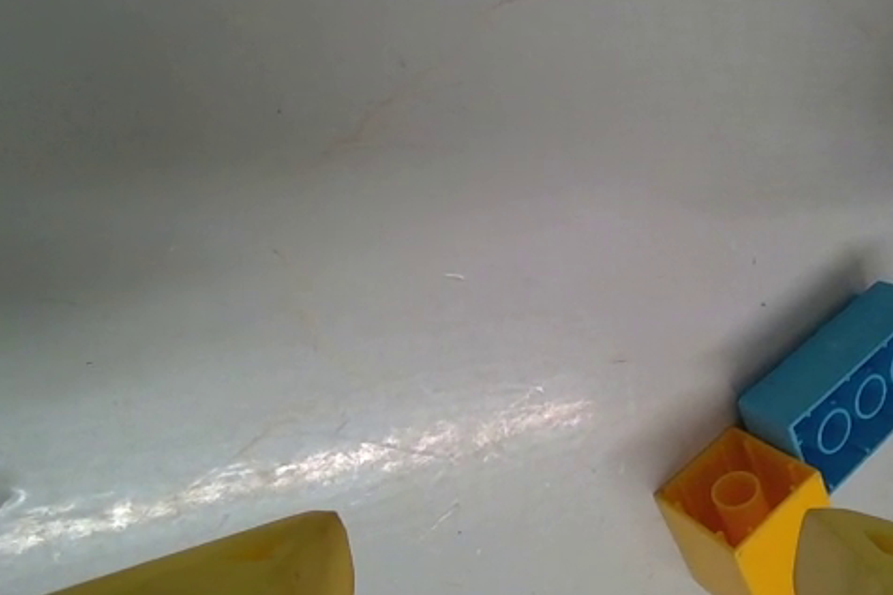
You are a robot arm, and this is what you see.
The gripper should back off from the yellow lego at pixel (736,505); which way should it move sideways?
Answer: left
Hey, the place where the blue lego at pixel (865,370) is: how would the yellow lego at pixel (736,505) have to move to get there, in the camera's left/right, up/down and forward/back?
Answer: right 3.9 centimetres, up 3.3 centimetres, forward 1.3 centimetres
